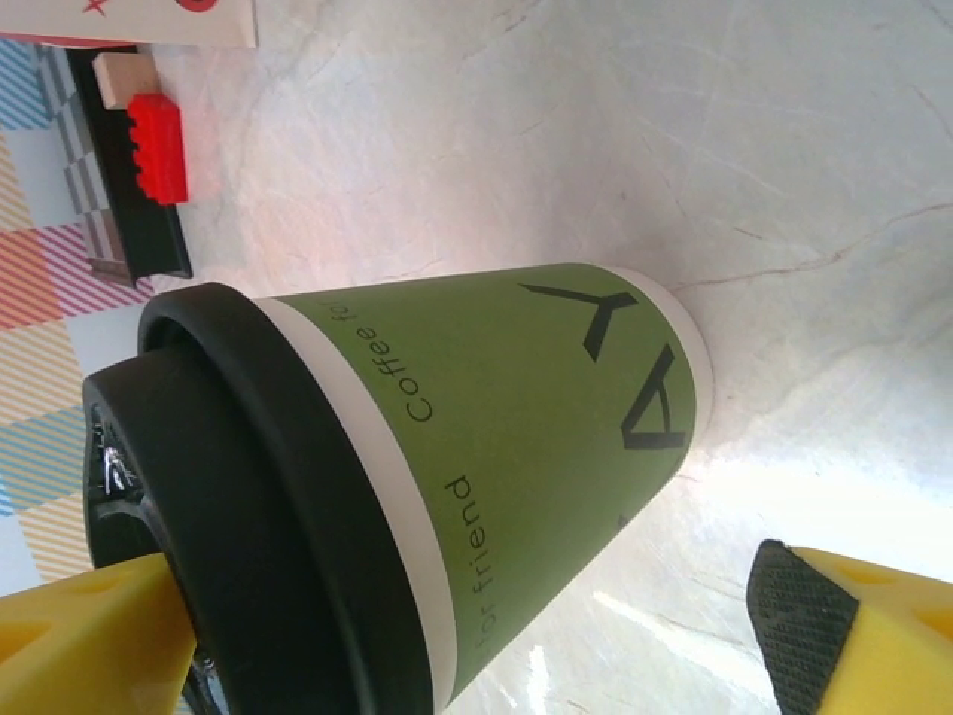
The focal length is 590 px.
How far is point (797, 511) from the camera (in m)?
0.137
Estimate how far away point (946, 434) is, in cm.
11.1
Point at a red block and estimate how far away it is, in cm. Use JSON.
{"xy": [157, 119], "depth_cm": 37.5}
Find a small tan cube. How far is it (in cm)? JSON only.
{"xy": [127, 75], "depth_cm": 37.8}
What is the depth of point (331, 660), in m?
0.068
